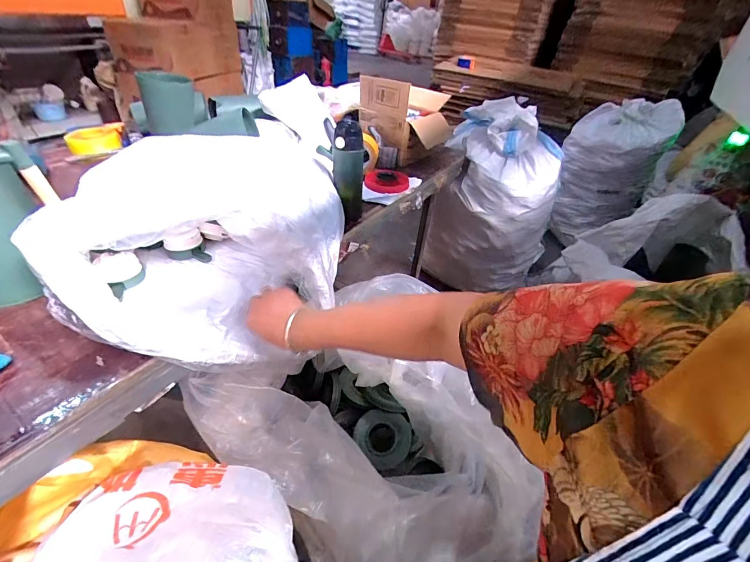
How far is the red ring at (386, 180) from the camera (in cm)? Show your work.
Opposite edges: (363, 180), (409, 182)
Real size ≈ 13.2 cm
Size in pixels = √((409 - 363)² + (182 - 180)²) = 46 px
Focal length ≈ 360 px
Depth = focal length · real size / size in pixels = 360 · 13.2 / 46 = 103.3 cm
